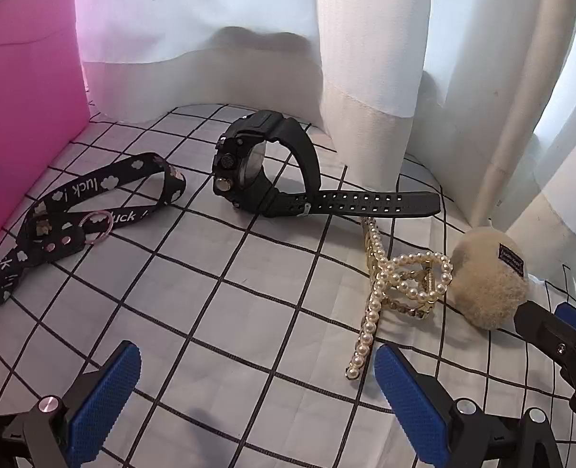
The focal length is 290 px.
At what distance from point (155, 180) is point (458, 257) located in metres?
0.227

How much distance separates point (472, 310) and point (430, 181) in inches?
5.43

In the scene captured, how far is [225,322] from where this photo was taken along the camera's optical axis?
0.148 meters

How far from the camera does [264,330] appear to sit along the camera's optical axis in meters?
0.149

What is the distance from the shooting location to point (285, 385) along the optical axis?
0.132m

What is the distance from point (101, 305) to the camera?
14.1 centimetres

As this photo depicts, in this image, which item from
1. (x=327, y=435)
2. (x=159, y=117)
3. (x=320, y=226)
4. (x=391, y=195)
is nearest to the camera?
(x=327, y=435)

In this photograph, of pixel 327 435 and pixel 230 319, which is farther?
pixel 230 319

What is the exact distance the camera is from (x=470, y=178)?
20.7cm

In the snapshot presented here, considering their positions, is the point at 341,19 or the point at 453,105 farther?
the point at 453,105

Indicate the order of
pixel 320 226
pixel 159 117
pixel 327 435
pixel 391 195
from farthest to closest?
pixel 159 117
pixel 320 226
pixel 391 195
pixel 327 435

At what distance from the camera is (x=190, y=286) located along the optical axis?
0.520 feet

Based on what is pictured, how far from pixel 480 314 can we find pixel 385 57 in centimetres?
16.9

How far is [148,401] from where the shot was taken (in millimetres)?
115

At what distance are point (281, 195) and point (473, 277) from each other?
14.2 centimetres

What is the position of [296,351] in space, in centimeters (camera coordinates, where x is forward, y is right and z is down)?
(14.4, 0.5, 6.1)

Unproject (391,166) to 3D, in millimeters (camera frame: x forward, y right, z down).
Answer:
(210, 79, -52)

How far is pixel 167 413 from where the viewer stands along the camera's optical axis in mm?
114

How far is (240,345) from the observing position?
14.2 centimetres

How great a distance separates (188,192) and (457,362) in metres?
0.218

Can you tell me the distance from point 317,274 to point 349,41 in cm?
15.5

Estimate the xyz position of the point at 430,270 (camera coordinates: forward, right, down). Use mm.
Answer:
(155, 83, 19)

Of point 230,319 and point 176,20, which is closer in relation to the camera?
point 230,319
